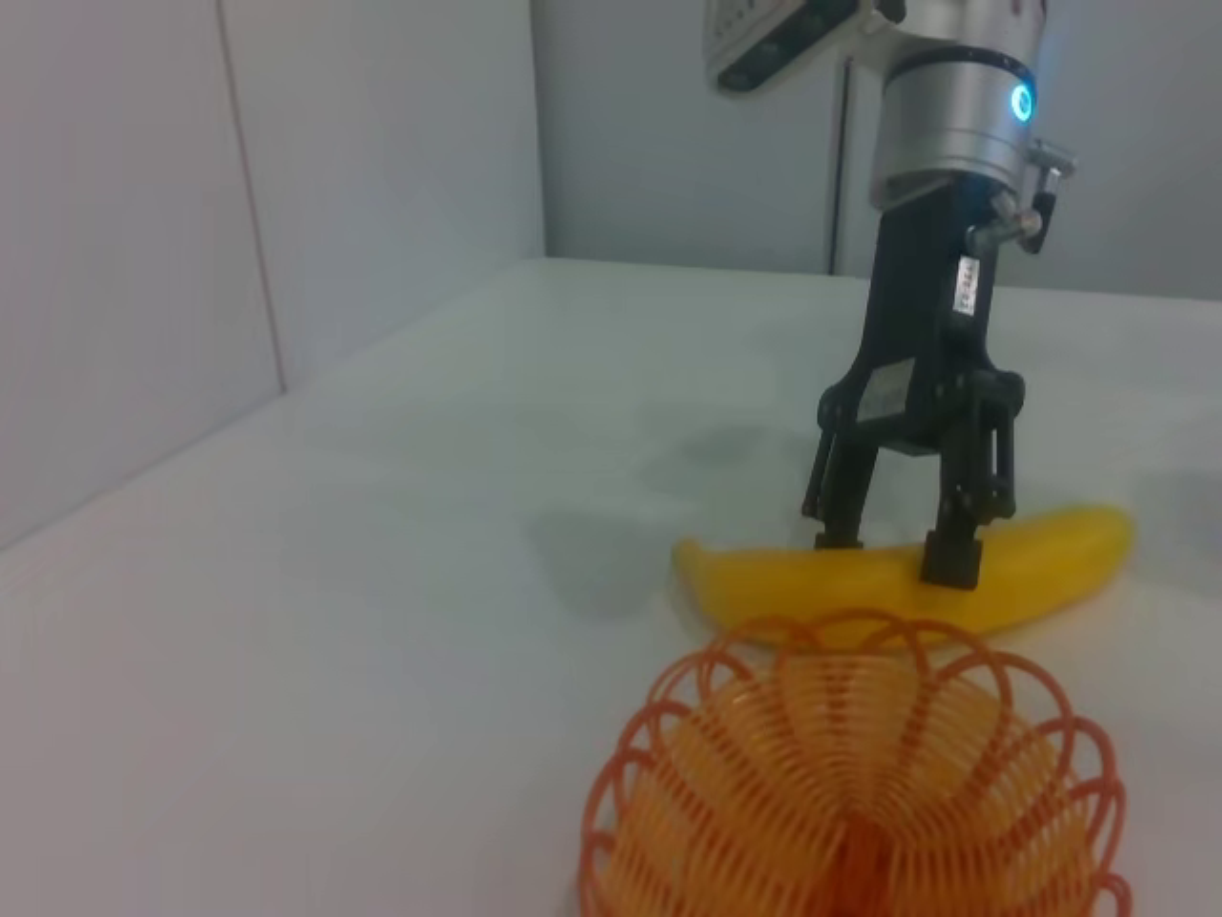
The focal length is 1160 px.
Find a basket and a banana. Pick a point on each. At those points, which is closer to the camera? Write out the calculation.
Basket: at (860, 803), depth ≈ 33.5 cm
Banana: at (1070, 554), depth ≈ 44.4 cm
Depths: 33.5 < 44.4
Closer to the camera: basket
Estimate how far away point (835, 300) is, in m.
0.85
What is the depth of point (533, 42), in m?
0.95
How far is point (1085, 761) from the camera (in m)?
0.37
